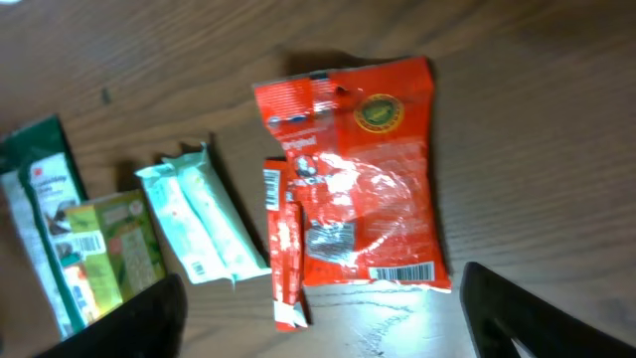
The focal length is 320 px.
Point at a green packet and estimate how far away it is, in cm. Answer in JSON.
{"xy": [189, 198], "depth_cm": 27.1}
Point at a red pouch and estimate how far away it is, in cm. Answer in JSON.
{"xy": [348, 115], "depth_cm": 20.6}
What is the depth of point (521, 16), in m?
0.188
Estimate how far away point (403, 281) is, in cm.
22.8
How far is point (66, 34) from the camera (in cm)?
31.4
